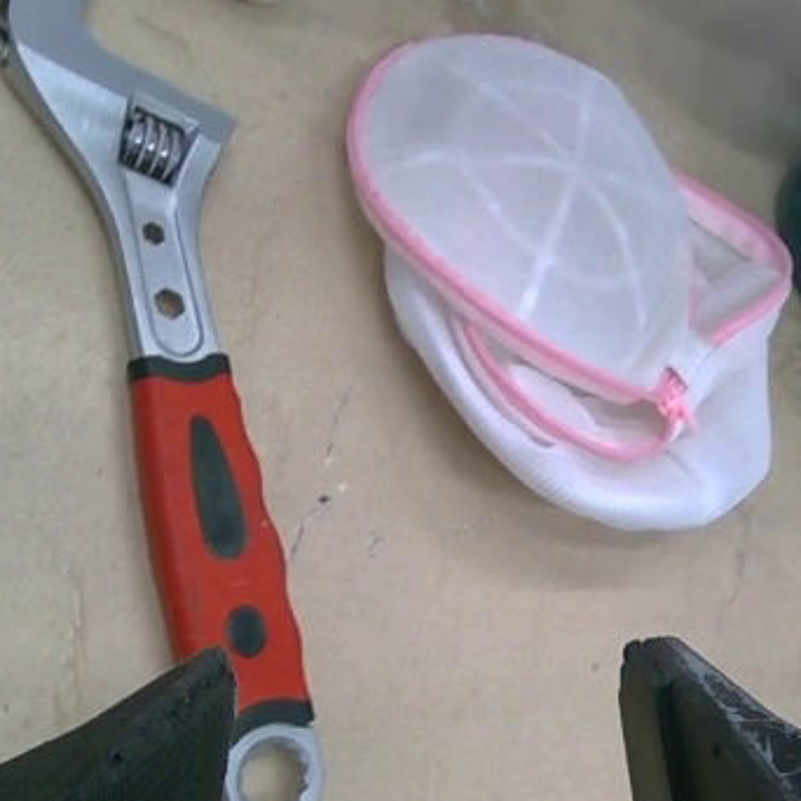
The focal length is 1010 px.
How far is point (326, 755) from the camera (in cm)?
29.7
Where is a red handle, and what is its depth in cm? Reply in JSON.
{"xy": [216, 544], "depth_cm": 27.2}
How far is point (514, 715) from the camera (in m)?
0.344
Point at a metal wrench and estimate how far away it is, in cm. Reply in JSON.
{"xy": [141, 134], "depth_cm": 28.7}
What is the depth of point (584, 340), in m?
0.337
